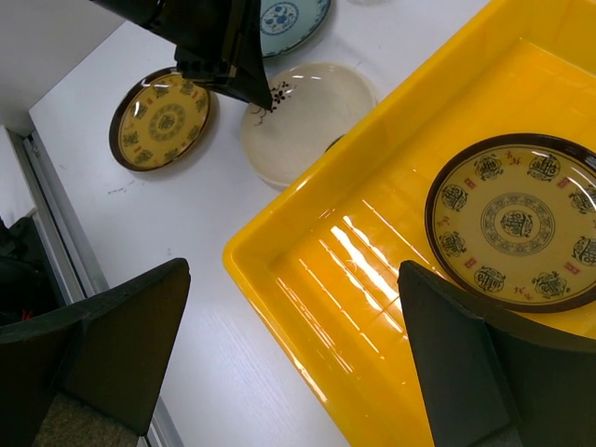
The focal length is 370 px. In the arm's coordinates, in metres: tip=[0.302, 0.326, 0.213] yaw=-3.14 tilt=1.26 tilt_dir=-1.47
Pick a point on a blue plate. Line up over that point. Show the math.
Blue plate: pixel (289, 22)
Spot straight below the gripper: (367, 319)
Error right in the picture ≈ -0.074 m
Error up in the picture ≈ 0.361 m
Picture right, in the arm's axes = (cos(yaw), sin(yaw)) = (cos(-3.14), sin(-3.14)) = (-1.000, -0.002)
Picture up, in the arm's axes = (-sin(yaw), cos(yaw)) = (0.002, -1.000)
Move = error right · picture right + error up · picture up = -0.074 · (-1.000, -0.002) + 0.361 · (0.002, -1.000) = (0.075, -0.361) m
New position = tip + move = (0.302, 0.326) + (0.075, -0.361) = (0.377, -0.035) m
Length of the move = √(0.075² + (-0.361)²) = 0.369 m
Already lined up (within 0.02 m)? 0.369 ≥ 0.02, so no
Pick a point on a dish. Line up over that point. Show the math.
Dish: pixel (160, 118)
Spot straight below the gripper: (367, 319)
Error right in the picture ≈ -0.252 m
Error up in the picture ≈ 0.258 m
Picture right, in the arm's axes = (cos(yaw), sin(yaw)) = (cos(-3.14), sin(-3.14)) = (-1.000, -0.002)
Picture up, in the arm's axes = (-sin(yaw), cos(yaw)) = (0.002, -1.000)
Move = error right · picture right + error up · picture up = -0.252 · (-1.000, -0.002) + 0.258 · (0.002, -1.000) = (0.253, -0.257) m
New position = tip + move = (0.302, 0.326) + (0.253, -0.257) = (0.555, 0.069) m
Length of the move = √(0.253² + (-0.257)²) = 0.361 m
Already lined up (within 0.02 m)? 0.361 ≥ 0.02, so no
